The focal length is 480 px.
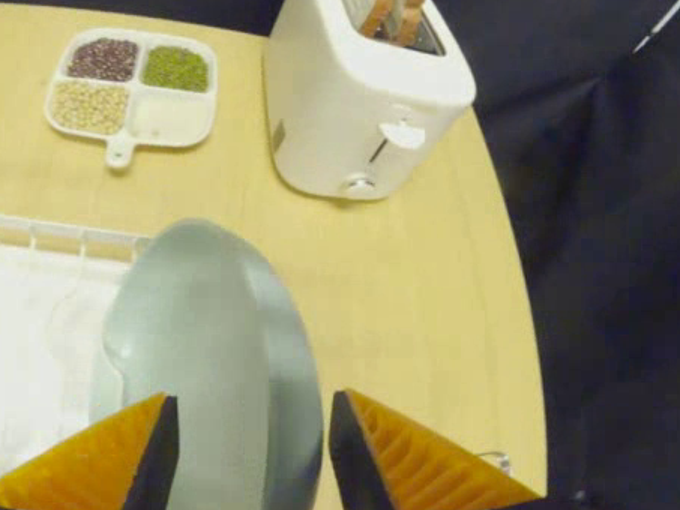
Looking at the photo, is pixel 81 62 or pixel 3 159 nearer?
pixel 3 159

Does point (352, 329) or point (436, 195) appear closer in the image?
point (352, 329)

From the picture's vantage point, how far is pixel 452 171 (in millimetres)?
574

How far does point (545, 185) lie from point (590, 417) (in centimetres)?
50.3

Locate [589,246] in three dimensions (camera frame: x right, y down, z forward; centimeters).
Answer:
(44.0, -0.7, 76.8)

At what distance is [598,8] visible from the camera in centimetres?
59.2

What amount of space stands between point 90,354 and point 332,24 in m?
0.33

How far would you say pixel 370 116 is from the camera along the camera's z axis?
0.35 m

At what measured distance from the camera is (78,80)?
409 mm

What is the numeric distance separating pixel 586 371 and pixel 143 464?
31.14 inches

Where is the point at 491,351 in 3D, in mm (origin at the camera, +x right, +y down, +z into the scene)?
(153, 111, 457)

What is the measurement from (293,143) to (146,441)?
322mm

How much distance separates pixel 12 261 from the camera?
0.30 meters

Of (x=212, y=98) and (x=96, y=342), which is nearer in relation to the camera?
(x=96, y=342)

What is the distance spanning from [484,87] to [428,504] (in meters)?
0.82

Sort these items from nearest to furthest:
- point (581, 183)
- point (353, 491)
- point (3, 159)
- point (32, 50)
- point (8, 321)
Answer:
point (353, 491) < point (8, 321) < point (3, 159) < point (32, 50) < point (581, 183)

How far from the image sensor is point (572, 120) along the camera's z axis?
0.81 m

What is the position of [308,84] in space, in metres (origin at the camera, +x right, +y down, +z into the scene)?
(-0.021, -0.149, 0.350)

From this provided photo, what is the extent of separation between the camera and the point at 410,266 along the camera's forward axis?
1.547 feet

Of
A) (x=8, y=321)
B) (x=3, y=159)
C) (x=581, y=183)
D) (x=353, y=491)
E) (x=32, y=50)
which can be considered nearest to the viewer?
(x=353, y=491)

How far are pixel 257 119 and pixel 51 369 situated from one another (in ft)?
1.15

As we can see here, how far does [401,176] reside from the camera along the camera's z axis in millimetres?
420

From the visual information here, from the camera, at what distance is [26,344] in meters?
0.28
